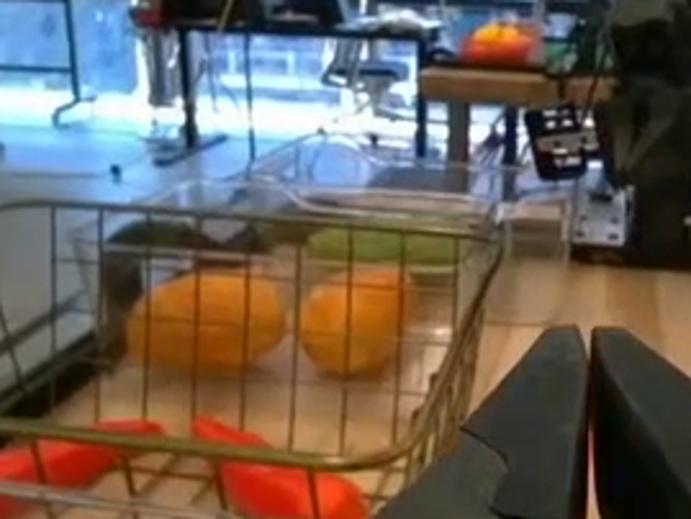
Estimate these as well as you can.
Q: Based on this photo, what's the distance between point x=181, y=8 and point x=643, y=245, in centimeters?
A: About 399.6 centimeters.
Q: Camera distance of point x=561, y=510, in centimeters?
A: About 6.0 centimeters.
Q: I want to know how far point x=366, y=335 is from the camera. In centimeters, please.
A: About 52.6 centimeters.
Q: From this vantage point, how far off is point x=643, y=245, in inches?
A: About 28.3 inches.
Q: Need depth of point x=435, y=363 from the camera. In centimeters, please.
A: About 56.2 centimeters.
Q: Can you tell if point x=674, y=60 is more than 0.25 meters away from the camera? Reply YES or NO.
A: YES.
